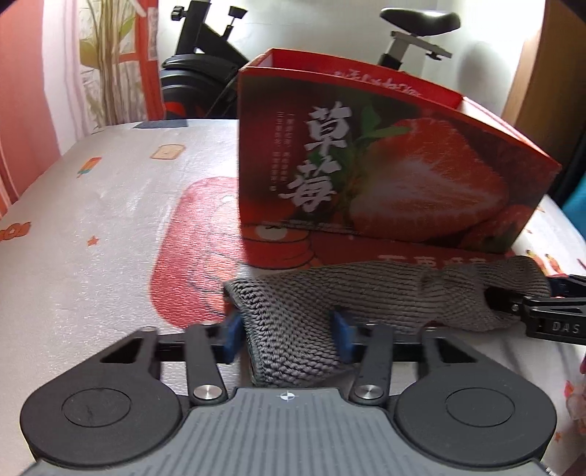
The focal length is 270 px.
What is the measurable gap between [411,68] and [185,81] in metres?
0.860

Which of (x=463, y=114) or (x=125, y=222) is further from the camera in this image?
(x=125, y=222)

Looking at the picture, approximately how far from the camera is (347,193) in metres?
0.203

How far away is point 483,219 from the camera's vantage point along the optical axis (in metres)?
0.212

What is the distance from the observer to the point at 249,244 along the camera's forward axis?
0.216 m

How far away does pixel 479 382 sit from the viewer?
0.176 ft

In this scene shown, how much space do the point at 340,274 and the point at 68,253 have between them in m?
0.223

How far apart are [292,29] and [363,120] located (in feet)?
3.115

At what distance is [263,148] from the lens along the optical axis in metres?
0.179

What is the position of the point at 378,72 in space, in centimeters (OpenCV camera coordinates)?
(12.6, -24.3, 31.2)

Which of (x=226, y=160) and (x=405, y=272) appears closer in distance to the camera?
(x=405, y=272)

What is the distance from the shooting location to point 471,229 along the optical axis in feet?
0.727

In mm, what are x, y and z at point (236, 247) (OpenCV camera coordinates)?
(-41, 1, 212)

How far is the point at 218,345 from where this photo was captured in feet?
0.295

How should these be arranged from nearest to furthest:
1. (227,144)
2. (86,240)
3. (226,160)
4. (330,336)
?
(330,336), (86,240), (226,160), (227,144)

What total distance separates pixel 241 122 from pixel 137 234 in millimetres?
129

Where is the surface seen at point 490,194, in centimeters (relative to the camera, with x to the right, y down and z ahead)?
(17.9, -4.6, 19.2)

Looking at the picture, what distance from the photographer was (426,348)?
0.256 feet

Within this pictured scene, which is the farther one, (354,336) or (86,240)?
(86,240)

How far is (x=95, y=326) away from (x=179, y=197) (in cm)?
14.7

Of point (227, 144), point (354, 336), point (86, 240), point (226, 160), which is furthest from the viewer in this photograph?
point (227, 144)

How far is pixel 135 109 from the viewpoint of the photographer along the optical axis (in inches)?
19.02

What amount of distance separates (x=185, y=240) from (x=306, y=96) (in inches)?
5.59
